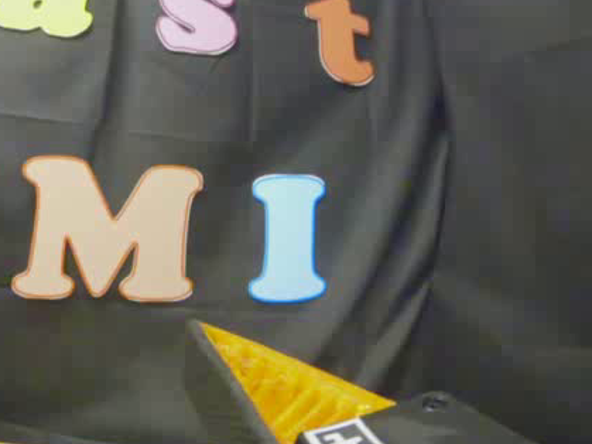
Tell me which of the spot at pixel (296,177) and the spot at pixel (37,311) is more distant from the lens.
The spot at pixel (296,177)

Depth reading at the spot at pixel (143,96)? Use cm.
93.0 centimeters

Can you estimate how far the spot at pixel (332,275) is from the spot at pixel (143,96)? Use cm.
61.9 centimeters

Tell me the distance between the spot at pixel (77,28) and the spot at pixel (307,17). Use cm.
61.0 centimeters

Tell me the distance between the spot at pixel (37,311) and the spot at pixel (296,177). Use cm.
63.7 centimeters

